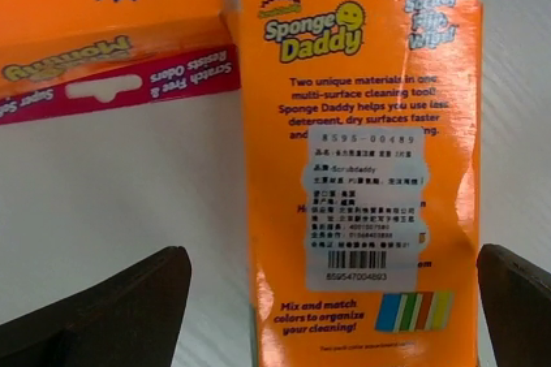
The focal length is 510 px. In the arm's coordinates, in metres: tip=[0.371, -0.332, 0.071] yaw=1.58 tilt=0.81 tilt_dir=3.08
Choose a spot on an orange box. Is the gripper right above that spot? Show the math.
Orange box: pixel (361, 73)
Spot straight below the gripper: (331, 258)
Offset right in the image ~ 0.008 m
Offset up in the image ~ 0.054 m
Image right, in the arm's axes = (cos(yaw), sin(yaw)) = (cos(1.58), sin(1.58)) = (-0.009, 1.000)
Image up, in the arm's axes = (-sin(yaw), cos(yaw)) = (-1.000, -0.009)
Move = offset right * image right + offset up * image up = 0.008 * (-0.009, 1.000) + 0.054 * (-1.000, -0.009) = (-0.054, 0.008) m
Goal = tip + move = (0.371, -0.332) + (-0.054, 0.008) = (0.317, -0.324) m
Length of the move = sqrt((-0.054)**2 + 0.008**2) = 0.055 m
Lined up (within 0.02 m)? 0.055 >= 0.02, so no
